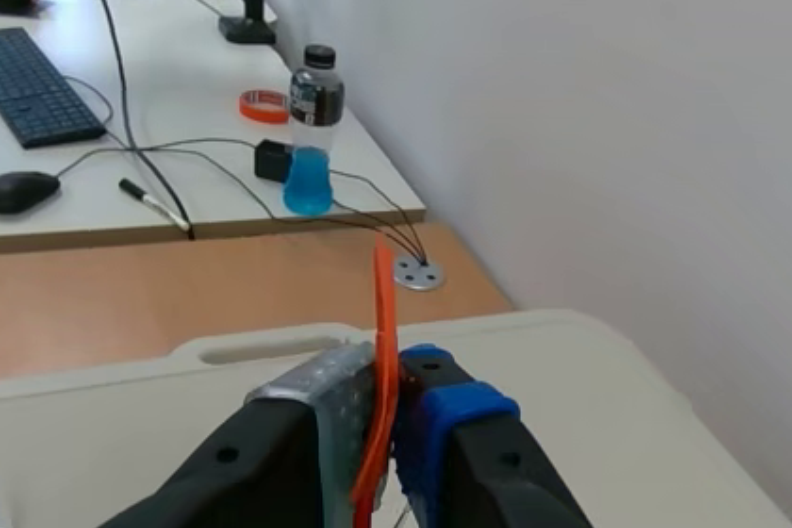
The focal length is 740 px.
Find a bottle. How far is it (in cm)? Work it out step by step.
Location: (319, 89)
Opposite edges: (309, 216), (320, 46)
Span in pixels = sqrt((320 - 309)^2 + (216 - 46)^2) = 170 px
Physical span: about 22.3 cm
Distance from the camera = focal length * physical span / span in pixels = 740 * 22.3 / 170 = 97.1 cm
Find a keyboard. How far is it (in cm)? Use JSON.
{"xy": [21, 80], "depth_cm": 110.5}
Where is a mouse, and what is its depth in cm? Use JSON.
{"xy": [12, 193], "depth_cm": 87.8}
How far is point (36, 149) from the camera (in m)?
0.996
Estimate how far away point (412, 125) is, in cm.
114.3
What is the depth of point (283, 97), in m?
1.252
